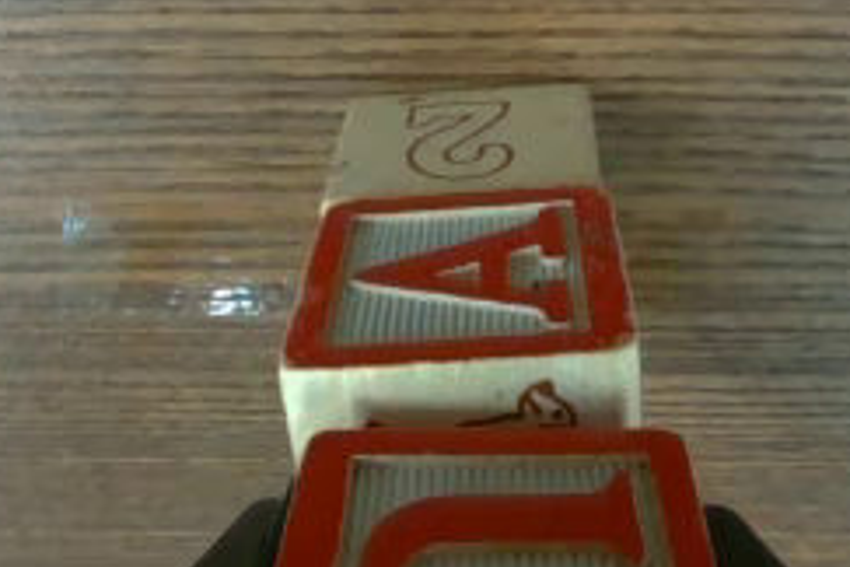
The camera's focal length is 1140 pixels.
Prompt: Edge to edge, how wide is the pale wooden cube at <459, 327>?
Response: 29 millimeters

